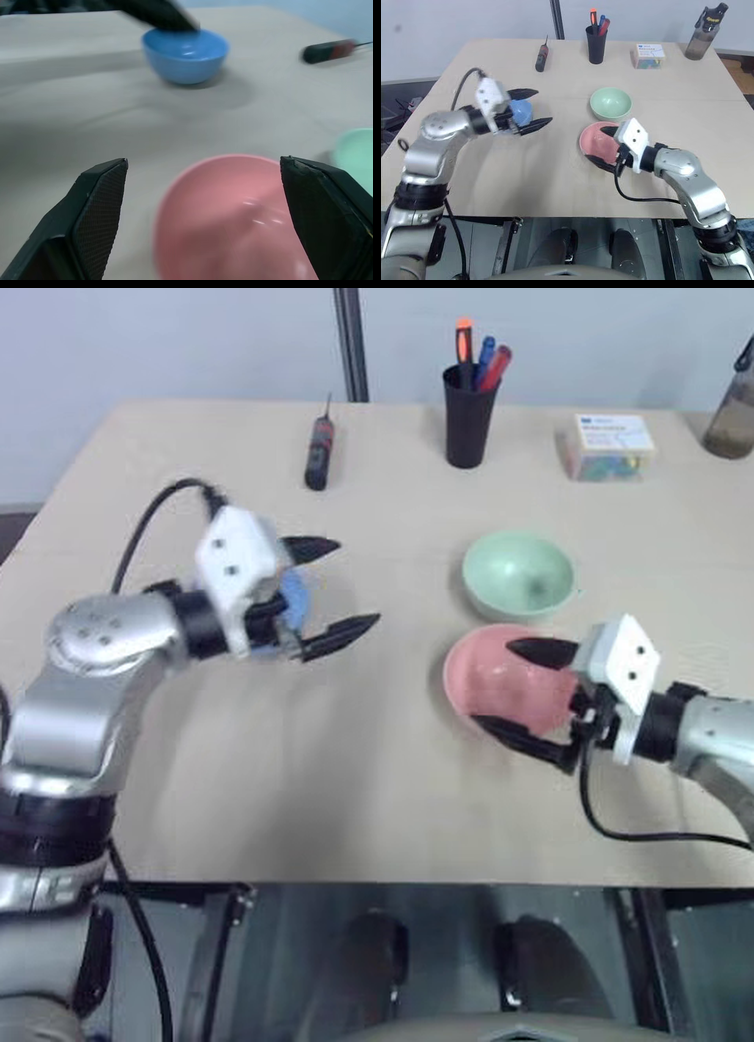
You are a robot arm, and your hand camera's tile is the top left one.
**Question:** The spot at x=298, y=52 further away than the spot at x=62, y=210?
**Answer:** yes

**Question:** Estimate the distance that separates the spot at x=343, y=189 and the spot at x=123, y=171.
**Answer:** roughly 3.1 in

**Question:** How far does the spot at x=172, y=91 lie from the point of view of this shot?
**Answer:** roughly 13.2 in

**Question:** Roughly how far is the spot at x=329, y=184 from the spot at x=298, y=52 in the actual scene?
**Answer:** roughly 20.7 in

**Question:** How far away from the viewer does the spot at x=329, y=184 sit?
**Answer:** roughly 2.7 in

